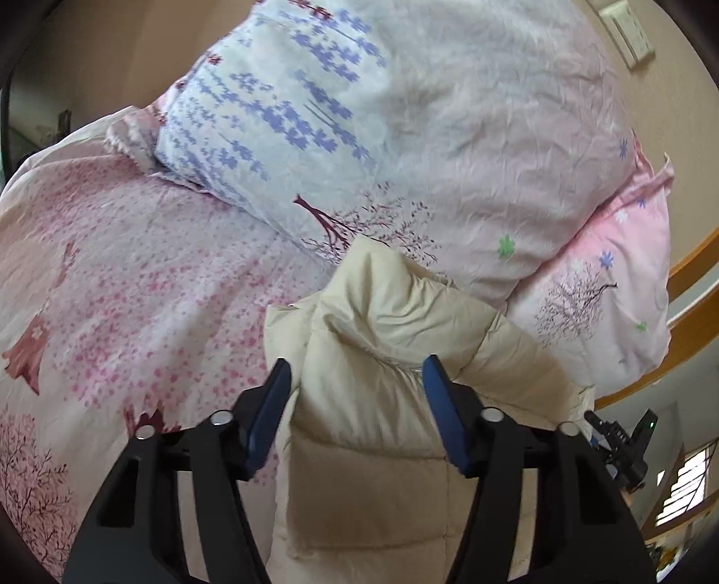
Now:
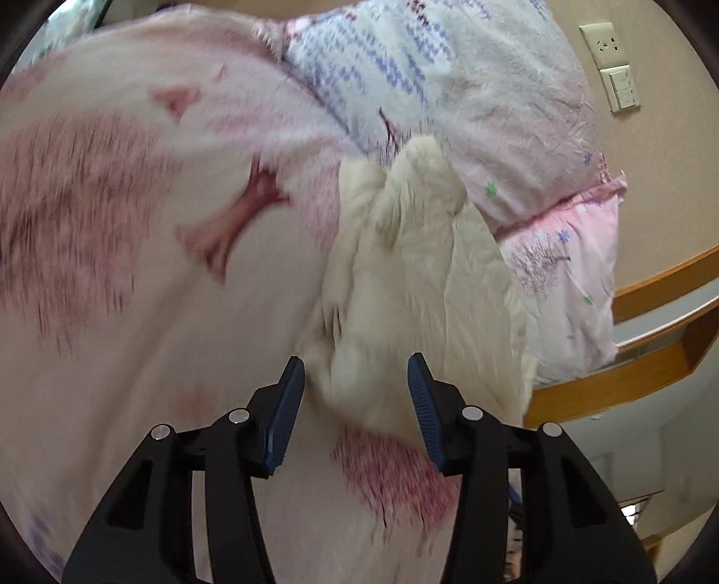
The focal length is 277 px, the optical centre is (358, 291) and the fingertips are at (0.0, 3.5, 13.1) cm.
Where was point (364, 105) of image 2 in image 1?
[272, 195]
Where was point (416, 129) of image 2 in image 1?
[365, 208]
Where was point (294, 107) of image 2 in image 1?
[177, 244]
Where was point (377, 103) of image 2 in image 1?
[288, 185]
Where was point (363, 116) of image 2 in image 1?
[278, 211]
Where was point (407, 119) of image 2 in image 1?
[344, 196]
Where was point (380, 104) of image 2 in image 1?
[294, 186]
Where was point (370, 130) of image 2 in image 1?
[298, 227]
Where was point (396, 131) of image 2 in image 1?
[334, 220]
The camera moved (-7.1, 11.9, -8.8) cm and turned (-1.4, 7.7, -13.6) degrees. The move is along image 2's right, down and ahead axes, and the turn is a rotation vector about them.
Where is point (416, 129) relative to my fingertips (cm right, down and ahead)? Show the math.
Same point in image 1: (365, 208)
Lens distortion: too large to triangulate
Depth ~ 26.8 cm
Right of the camera ~ 6.5 cm
Down from the camera ~ -18.1 cm
Offset = (right, down, depth) - fingertips = (6.5, -18.1, 26.8) - (0.0, 3.5, 13.1) = (6.5, -21.6, 13.7) cm
If I closed now, would that point be between the fingertips? no
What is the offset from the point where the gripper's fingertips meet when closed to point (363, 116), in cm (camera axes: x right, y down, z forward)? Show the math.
Same point in image 1: (278, 211)
Lens distortion: large, but it mostly cancels out here
Without the rotation = (278, 211) rotated by (1.4, -7.7, 13.6) degrees = (259, 178)
Disparity in x = 259 - 363 = -104 px
Pixels from centre = 259 - 358 = -99 px
Depth = (focal length * move right - pixels from centre * move ahead) / disparity = (277 * (-7.1) - (-99) * (-8.8)) / (-104) = (-1966.7 - 871.2) / (-104) = -2837.9 / (-104) = 27.3 cm
Right of the camera ~ 0.6 cm
Down from the camera ~ -20.1 cm
Offset = (right, down, depth) - fingertips = (0.6, -20.1, 27.3) - (0.0, 3.5, 13.1) = (0.6, -23.6, 14.2) cm
If I closed now, would that point be between the fingertips? no
